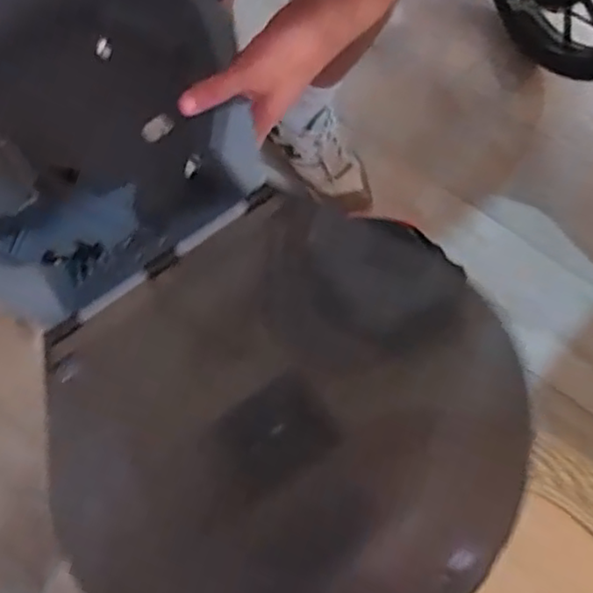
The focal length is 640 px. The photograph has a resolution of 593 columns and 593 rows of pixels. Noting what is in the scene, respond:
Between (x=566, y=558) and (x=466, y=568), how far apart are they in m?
0.44

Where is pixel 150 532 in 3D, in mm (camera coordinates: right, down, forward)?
(-98, 154, 406)

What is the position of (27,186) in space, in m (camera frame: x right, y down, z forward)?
(-0.243, -0.099, 0.537)

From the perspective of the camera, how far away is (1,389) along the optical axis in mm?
993

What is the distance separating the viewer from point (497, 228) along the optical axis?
1222 millimetres

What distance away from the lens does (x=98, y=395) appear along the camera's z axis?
445 millimetres

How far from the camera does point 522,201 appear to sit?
1223 mm

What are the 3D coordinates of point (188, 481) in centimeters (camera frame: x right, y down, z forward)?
(-7.7, 12.6, 43.0)

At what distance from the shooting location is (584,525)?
778mm

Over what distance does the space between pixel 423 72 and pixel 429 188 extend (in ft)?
0.74

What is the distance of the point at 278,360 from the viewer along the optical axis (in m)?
0.48

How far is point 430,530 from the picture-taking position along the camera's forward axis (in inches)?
16.20

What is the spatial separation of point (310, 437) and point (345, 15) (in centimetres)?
29.6

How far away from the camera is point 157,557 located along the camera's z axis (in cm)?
39.9

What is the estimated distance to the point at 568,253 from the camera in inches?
46.28
